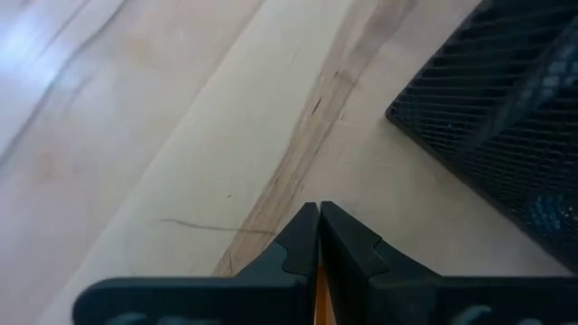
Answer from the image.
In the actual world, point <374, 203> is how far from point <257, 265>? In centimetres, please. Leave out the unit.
7.7
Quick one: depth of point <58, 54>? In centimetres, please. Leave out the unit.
14.0
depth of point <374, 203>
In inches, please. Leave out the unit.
5.0
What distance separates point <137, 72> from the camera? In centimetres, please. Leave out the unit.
13.8
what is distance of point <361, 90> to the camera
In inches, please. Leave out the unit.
5.3
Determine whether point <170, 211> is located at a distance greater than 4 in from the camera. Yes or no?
yes
